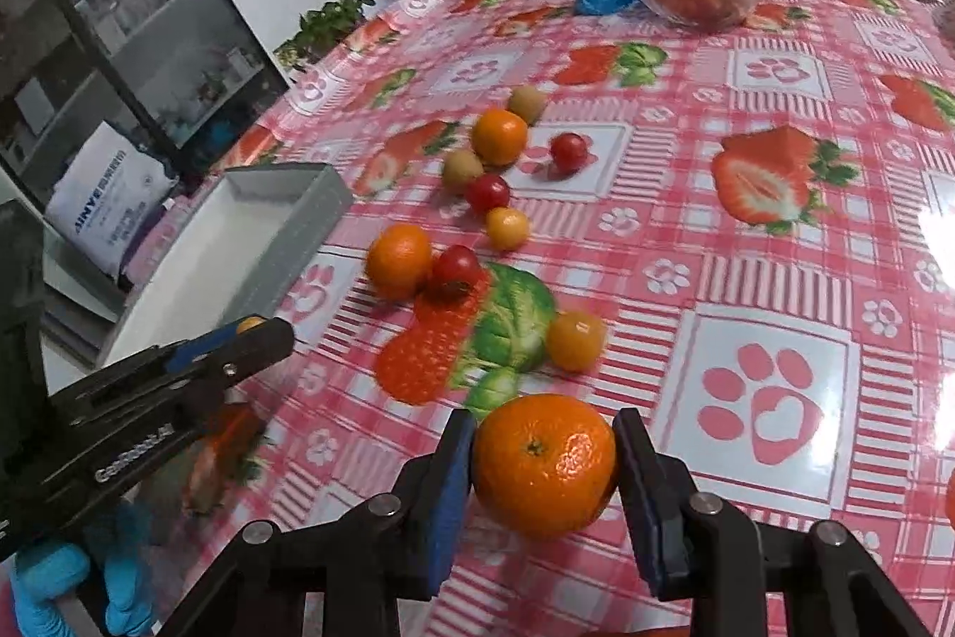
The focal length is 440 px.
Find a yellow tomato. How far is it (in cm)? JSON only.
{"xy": [508, 226], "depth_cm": 20.3}
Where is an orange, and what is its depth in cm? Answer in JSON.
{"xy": [543, 460], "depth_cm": 9.6}
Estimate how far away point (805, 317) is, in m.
0.15
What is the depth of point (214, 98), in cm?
105.8
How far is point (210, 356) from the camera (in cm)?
13.0
